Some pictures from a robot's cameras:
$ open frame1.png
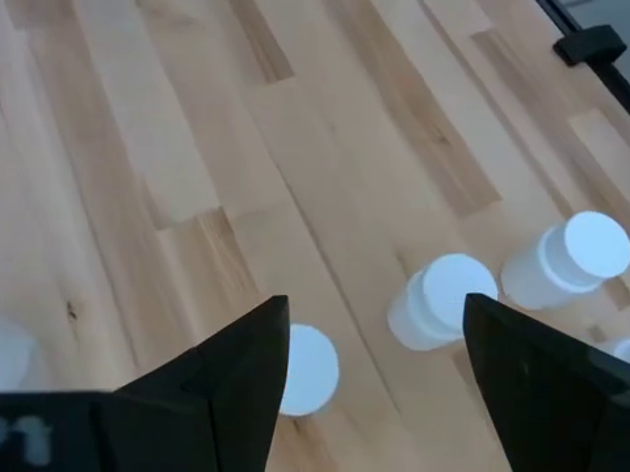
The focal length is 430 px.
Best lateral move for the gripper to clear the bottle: left.
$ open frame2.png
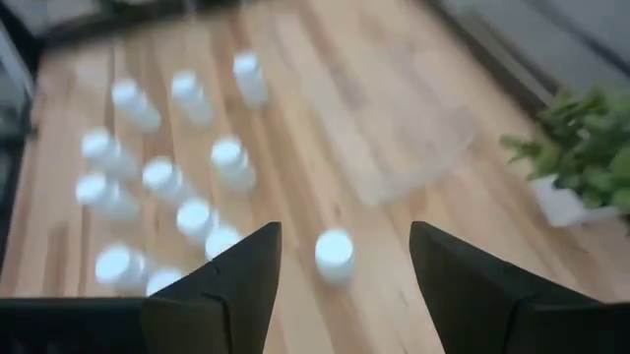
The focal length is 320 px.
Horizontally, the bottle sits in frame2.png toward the left.
